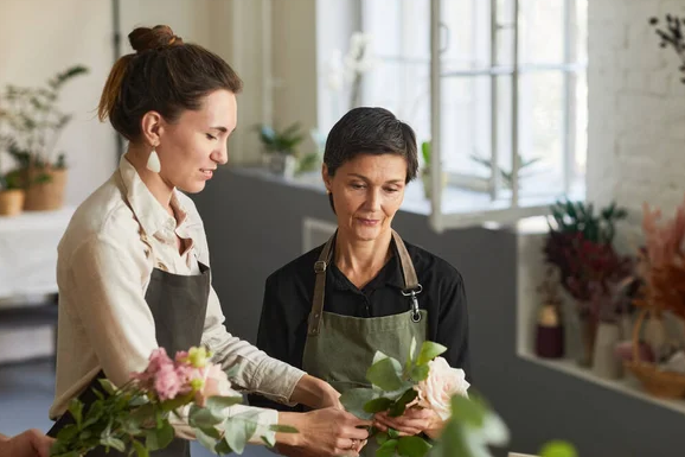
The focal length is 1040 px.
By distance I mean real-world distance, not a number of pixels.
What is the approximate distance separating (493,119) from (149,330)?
260 cm

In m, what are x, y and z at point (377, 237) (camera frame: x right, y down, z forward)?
(0.07, 0.02, 2.01)

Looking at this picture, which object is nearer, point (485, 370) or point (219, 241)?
point (485, 370)

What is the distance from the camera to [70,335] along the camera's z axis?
1683mm

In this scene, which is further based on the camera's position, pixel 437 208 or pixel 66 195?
pixel 66 195

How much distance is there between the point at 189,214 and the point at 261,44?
5000 mm

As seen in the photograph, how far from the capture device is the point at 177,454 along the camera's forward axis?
5.88 ft

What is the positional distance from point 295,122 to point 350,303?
4561 millimetres

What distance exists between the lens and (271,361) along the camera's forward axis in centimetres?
190

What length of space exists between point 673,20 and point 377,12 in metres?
2.66

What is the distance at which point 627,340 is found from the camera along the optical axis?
379 centimetres

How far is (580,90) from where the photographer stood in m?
4.46

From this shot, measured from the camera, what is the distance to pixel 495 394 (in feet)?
13.8

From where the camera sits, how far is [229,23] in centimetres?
674

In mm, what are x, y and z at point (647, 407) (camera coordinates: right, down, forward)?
(1040, 610, 3539)

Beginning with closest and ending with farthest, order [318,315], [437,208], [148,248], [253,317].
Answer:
[148,248]
[318,315]
[437,208]
[253,317]

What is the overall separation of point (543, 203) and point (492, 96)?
1.50 feet

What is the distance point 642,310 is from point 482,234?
2.58 feet

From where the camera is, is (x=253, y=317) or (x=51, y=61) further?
(x=51, y=61)

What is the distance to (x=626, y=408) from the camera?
143 inches

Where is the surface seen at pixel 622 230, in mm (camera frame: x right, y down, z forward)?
(1050, 9, 3891)

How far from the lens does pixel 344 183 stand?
1.95m

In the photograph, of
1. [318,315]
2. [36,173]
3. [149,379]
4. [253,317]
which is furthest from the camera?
[36,173]
